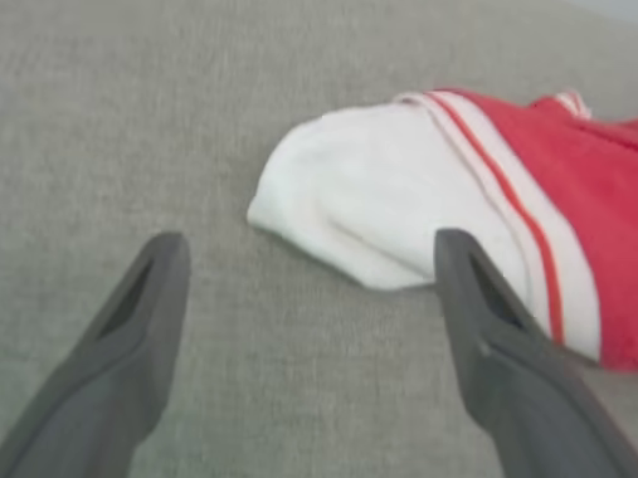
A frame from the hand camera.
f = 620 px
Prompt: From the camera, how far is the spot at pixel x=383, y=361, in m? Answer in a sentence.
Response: The range from the camera to the spot at pixel x=383, y=361 is 0.19 m.

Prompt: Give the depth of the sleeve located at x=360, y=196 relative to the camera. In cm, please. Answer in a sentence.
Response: The distance from the camera to the sleeve located at x=360, y=196 is 19 cm.

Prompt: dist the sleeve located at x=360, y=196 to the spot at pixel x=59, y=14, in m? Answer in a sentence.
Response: The actual distance between the sleeve located at x=360, y=196 and the spot at pixel x=59, y=14 is close to 0.14 m.

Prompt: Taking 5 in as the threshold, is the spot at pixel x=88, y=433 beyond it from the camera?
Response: nope

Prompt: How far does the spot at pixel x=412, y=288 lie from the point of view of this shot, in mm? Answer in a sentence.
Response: Along the camera's viewing axis, the spot at pixel x=412, y=288 is 202 mm out.

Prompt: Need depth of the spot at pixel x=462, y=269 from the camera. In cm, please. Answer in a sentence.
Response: The spot at pixel x=462, y=269 is at a depth of 9 cm.

